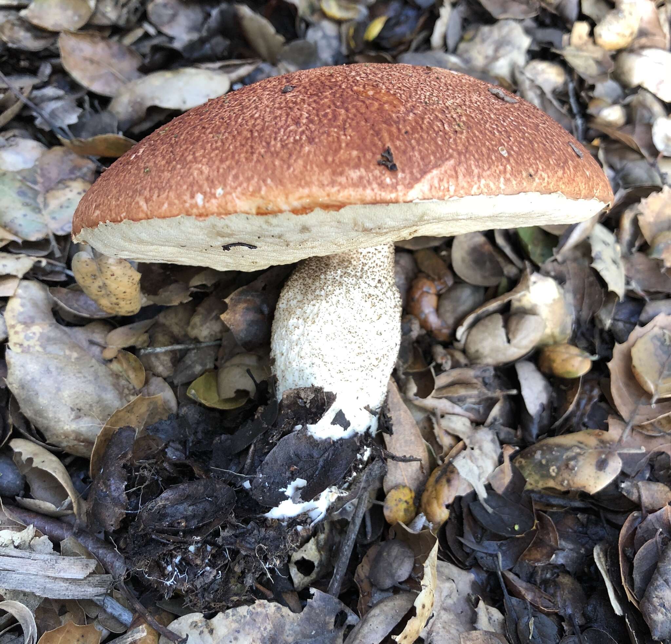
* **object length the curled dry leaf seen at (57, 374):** 54 mm
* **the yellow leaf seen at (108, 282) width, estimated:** 16 mm
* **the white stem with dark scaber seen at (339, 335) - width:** 37 mm
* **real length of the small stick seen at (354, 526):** 42 mm
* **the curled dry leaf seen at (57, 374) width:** 35 mm
